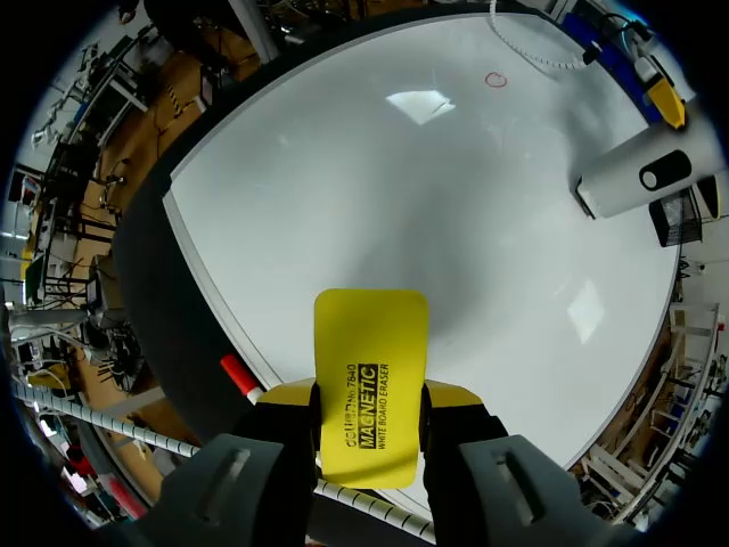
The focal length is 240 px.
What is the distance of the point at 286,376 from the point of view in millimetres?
170

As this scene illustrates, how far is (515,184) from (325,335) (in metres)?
0.194

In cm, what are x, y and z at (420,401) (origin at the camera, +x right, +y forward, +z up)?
(2.1, 9.0, -5.2)

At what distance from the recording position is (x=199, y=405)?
17.6 centimetres

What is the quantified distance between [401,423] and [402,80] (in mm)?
278

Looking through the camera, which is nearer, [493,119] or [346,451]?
[346,451]

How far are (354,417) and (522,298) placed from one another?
0.155 meters

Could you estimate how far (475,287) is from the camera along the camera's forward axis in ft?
0.549

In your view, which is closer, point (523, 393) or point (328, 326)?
point (328, 326)

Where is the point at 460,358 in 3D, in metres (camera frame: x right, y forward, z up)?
(0.068, 0.165, -0.060)

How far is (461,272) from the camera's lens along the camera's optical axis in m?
0.168

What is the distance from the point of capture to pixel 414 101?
178 mm

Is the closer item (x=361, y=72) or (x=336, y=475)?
(x=336, y=475)

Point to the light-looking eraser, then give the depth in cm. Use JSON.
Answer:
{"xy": [371, 331], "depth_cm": 9.3}

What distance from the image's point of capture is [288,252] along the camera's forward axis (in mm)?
175

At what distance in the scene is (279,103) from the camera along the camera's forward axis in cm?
18.5

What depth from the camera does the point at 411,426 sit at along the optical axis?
8.8 centimetres

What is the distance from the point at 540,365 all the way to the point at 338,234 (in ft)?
0.666
